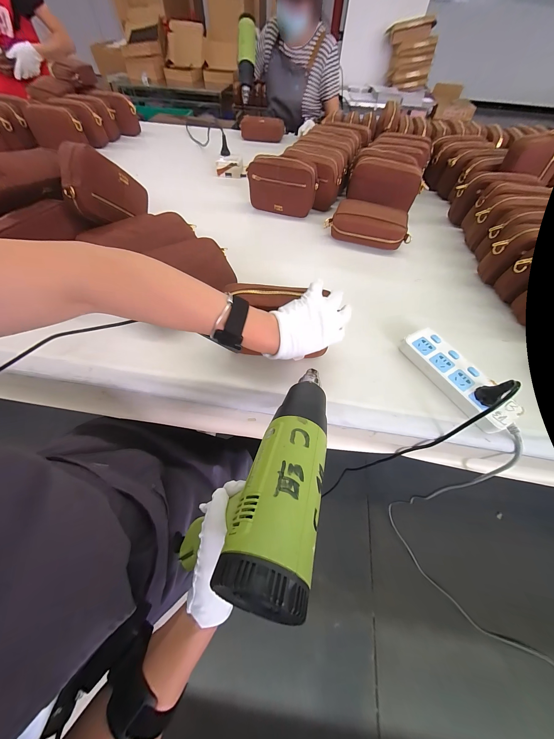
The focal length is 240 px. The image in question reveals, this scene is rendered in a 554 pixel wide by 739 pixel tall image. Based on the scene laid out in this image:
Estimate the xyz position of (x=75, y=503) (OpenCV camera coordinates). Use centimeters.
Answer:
(-20.2, 13.4, 23.8)

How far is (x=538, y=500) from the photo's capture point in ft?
3.038

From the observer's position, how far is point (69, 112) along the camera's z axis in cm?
82.2

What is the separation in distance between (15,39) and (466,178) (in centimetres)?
190.9

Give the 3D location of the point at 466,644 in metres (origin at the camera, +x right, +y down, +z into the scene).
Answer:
(0.590, 0.859, 0.741)

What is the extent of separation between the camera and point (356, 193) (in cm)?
71.3

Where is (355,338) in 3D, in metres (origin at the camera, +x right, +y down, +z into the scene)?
(0.160, -0.064, 0.482)

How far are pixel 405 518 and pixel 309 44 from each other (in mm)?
2016

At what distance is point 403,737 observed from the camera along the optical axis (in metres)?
0.661

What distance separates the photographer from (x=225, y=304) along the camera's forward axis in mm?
285

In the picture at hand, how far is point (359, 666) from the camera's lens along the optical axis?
0.716 metres

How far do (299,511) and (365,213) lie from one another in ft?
2.320

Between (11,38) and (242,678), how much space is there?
2545mm

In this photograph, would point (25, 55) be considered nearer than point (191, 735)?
No

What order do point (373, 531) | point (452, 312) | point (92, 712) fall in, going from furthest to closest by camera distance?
point (373, 531) > point (452, 312) > point (92, 712)

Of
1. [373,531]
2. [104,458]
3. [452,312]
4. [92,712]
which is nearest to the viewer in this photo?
[92,712]

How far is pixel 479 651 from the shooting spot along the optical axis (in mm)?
722

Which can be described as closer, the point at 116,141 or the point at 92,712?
the point at 92,712

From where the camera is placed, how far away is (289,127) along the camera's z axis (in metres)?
1.189

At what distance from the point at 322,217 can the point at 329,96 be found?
91.8 centimetres

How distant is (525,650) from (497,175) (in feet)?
4.509

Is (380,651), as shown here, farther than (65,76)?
No

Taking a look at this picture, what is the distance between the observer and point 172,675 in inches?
8.60
